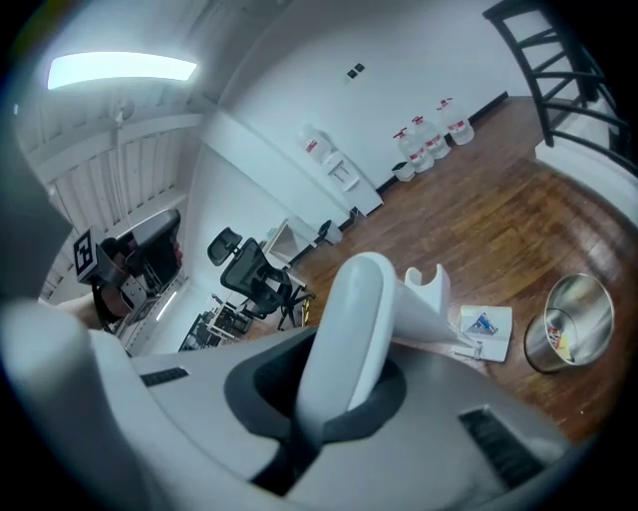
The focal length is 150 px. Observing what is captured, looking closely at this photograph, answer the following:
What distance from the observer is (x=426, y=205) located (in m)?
1.156

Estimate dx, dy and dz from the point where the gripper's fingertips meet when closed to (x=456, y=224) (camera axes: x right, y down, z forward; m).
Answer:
(0.949, -0.251, 0.713)

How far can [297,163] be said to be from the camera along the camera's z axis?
1.835 meters

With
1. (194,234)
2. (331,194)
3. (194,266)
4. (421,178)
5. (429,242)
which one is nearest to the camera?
(429,242)

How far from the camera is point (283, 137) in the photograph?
1.630m

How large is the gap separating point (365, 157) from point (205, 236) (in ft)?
11.522

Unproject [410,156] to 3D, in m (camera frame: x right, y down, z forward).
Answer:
(1.024, -1.096, 1.381)

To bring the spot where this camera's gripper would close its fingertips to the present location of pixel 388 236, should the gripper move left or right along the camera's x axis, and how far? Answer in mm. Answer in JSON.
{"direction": "right", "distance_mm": 661}

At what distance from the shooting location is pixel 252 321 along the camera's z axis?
3.145 m

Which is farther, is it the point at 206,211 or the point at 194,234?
the point at 194,234

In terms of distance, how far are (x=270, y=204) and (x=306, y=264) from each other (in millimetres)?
1188

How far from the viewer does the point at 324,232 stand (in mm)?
2059

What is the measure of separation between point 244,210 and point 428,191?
2.677 meters

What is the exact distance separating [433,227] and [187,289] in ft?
23.694

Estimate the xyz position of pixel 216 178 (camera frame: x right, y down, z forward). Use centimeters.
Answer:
(-172.7, -124.9, 207.4)

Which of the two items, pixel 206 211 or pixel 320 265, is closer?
pixel 320 265

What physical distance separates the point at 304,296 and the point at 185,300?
589.1 cm

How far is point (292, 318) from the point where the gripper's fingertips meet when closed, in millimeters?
1630

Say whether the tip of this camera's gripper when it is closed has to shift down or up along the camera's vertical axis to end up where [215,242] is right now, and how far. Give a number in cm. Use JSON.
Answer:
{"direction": "up", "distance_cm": 13.6}

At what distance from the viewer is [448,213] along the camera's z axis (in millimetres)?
918

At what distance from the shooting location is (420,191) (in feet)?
4.319

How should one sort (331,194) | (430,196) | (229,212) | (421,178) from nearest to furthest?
(430,196) < (421,178) < (331,194) < (229,212)

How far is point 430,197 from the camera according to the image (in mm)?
1158

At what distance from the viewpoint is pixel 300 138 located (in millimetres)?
1522

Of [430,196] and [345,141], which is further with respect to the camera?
[345,141]

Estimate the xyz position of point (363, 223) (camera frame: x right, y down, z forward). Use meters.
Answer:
(0.565, -0.386, 1.890)

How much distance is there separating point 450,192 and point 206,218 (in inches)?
149.56
